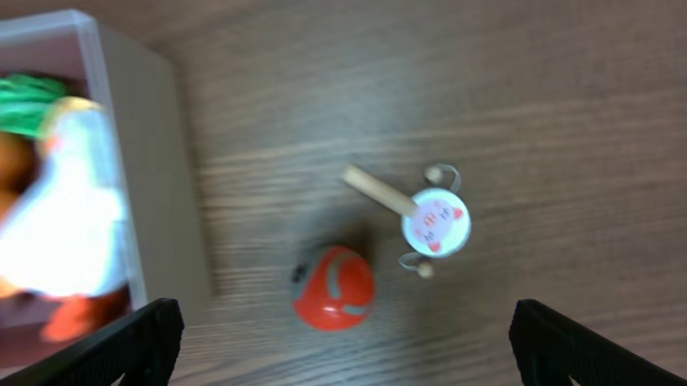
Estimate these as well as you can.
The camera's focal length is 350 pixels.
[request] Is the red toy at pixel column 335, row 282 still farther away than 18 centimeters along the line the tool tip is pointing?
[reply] No
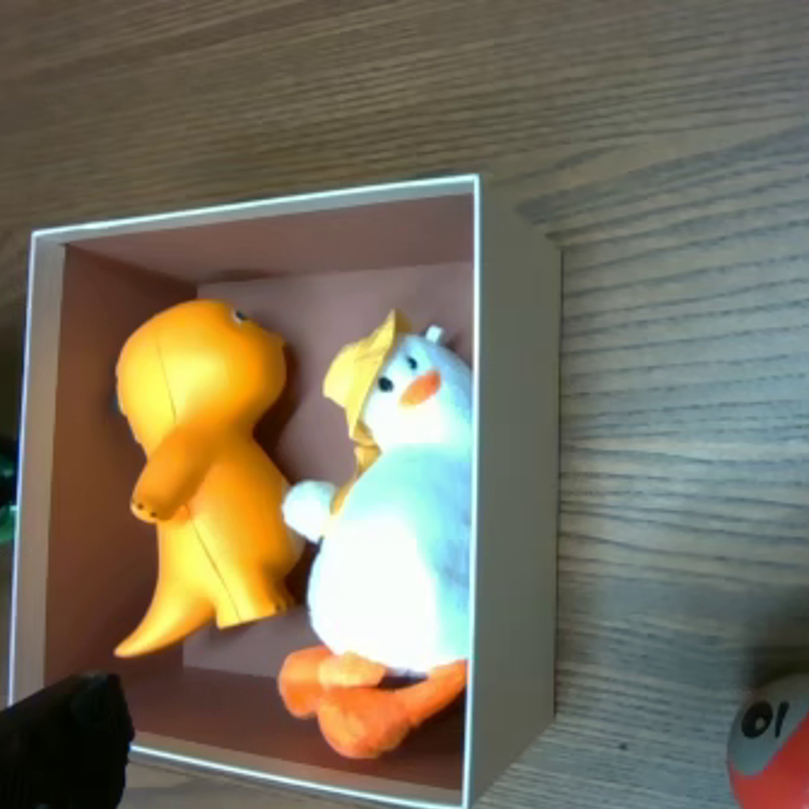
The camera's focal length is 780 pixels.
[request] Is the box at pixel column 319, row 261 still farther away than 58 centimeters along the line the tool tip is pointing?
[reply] No
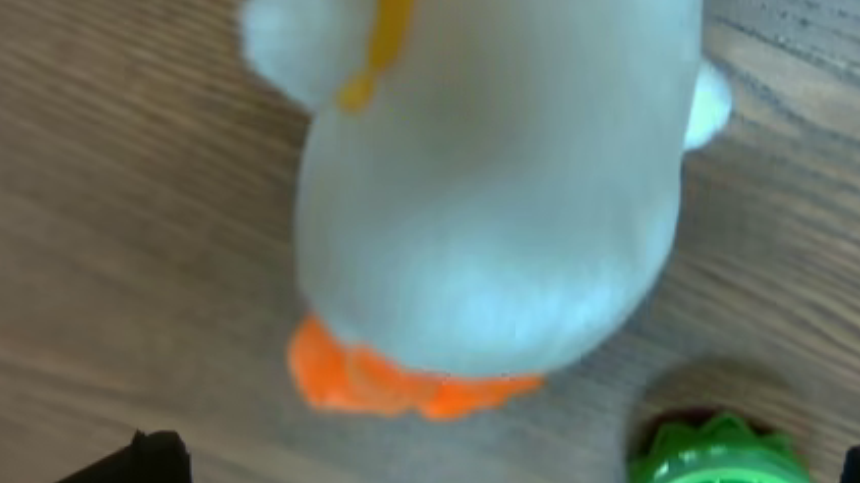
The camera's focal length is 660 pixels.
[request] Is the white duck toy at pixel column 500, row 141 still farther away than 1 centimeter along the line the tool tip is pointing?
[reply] Yes
